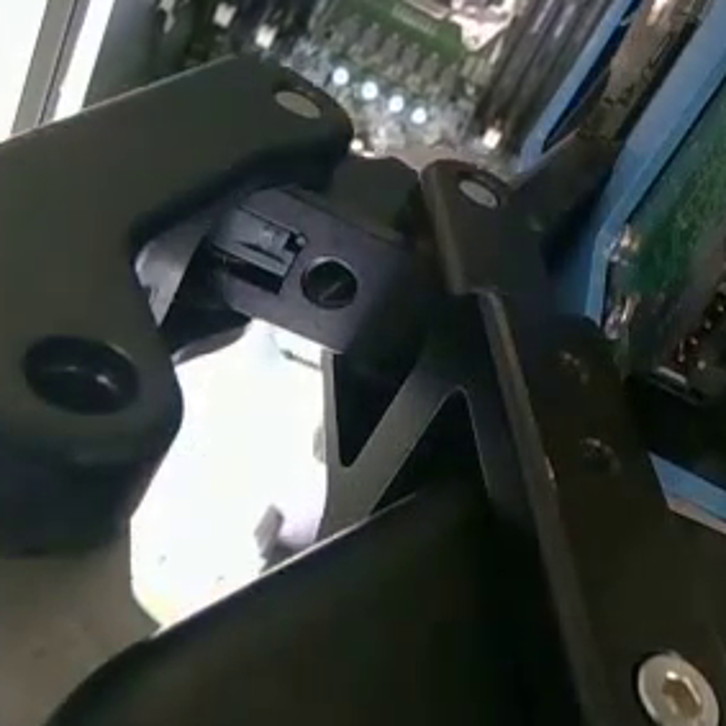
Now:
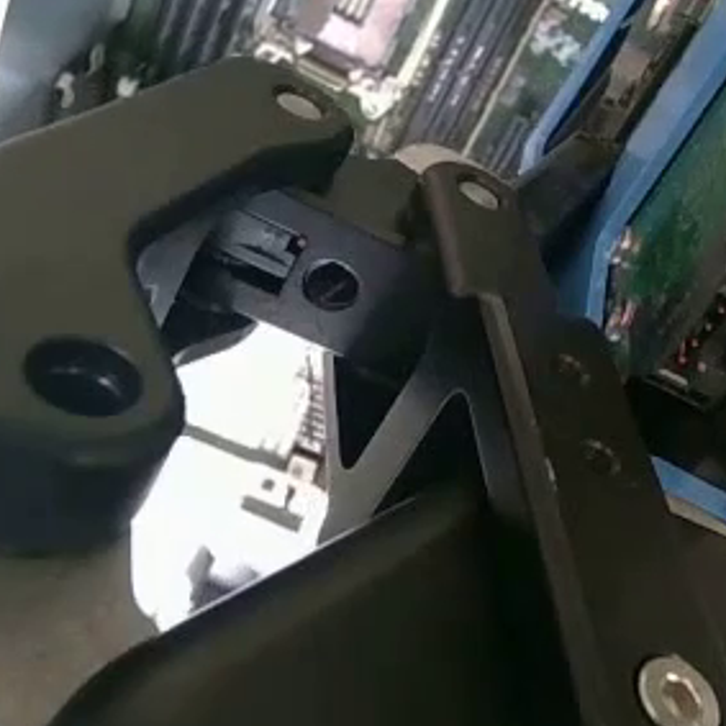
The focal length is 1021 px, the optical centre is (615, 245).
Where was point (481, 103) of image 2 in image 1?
[585, 33]
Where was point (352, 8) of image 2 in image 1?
out of view
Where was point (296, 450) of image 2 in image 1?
hidden
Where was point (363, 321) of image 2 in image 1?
on the gripper
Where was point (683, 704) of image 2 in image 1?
on the gripper
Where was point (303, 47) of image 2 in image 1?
out of view
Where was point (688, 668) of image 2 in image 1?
on the gripper
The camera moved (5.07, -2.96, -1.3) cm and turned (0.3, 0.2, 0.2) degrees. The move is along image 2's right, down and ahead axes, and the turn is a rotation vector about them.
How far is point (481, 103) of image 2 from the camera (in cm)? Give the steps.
Same point in image 1: (585, 33)
Lens distortion: small
Without the rotation = (585, 33) rotated by (-0.3, -0.2, -0.2) degrees = (581, 39)
Disparity in x = 581 - 481 = 100 px
Pixels from centre = 581 - 615 = -34 px
Depth = (focal length * move right - pixels from centre * move ahead) / disparity = (1021 * 5.07 - (-34) * (-1.3)) / 100 = (5176.47 - 44.2) / 100 = 5132.27 / 100 = 51.3 cm
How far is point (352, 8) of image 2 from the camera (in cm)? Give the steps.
Same point in image 1: out of view, so can't triangulate
Depth by eye: about 48.4 cm
